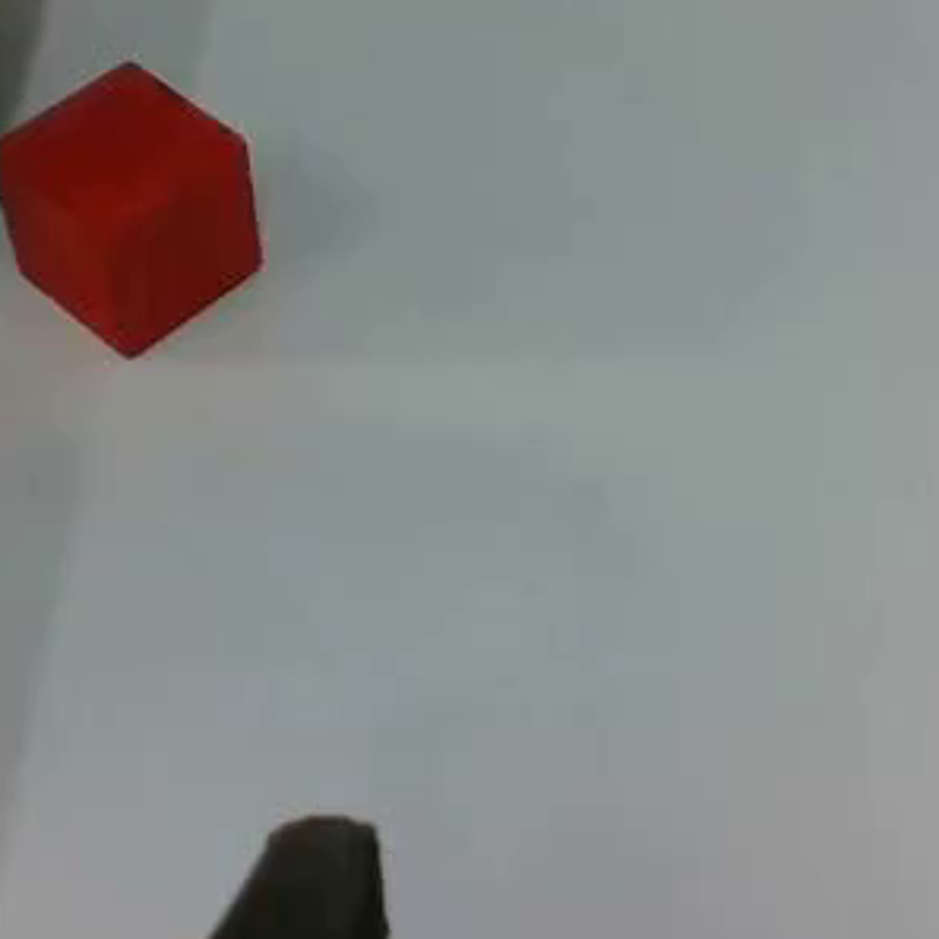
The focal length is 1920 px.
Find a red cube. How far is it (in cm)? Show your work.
Pixel: (124, 184)
Opposite edges: (62, 101), (201, 309)
Size in pixels = sqrt((201 - 62)**2 + (309 - 101)**2) = 250 px
Physical size ~ 6.6 cm
Distance from the camera = focal length * physical size / size in pixels = 1920 * 6.6 / 250 = 50.7 cm
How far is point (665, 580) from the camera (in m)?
0.47
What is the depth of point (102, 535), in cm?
48.4
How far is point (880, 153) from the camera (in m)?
0.56
